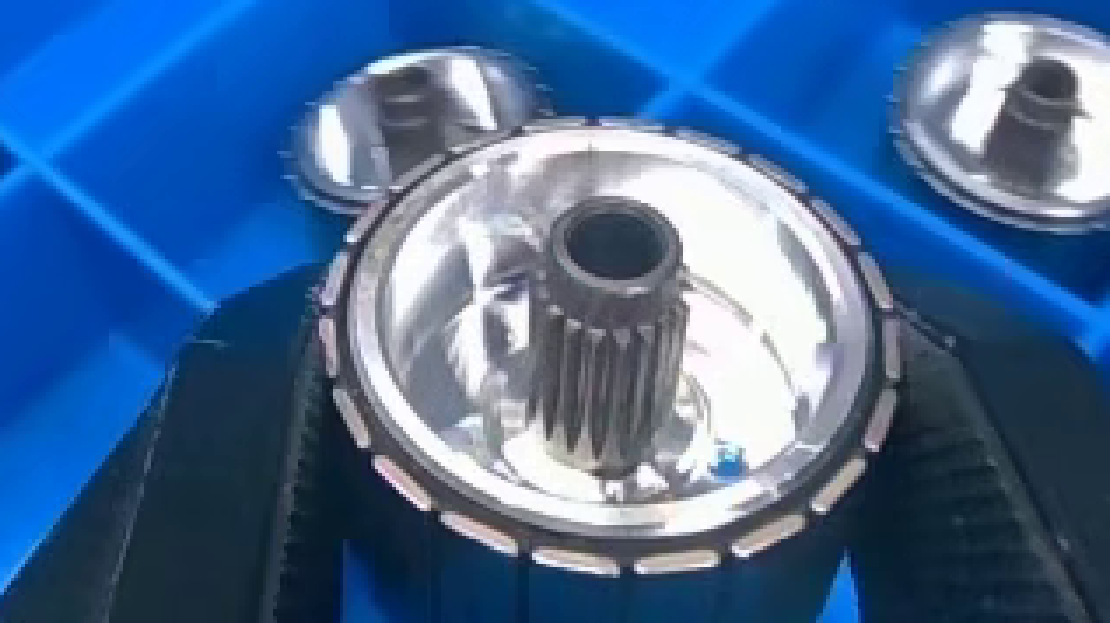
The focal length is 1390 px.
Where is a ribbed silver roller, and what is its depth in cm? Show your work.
Location: (611, 355)
Edge pixels: (356, 461), (897, 364)
Size in the image = sqrt((897 - 356)^2 + (461 - 364)^2) = 550 px
Physical size: about 3.2 cm
Depth = focal length * physical size / size in the image = 1390 * 3.2 / 550 = 8.1 cm
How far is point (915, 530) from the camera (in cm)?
7.9
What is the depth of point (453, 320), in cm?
8.5
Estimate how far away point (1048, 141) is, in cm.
16.0
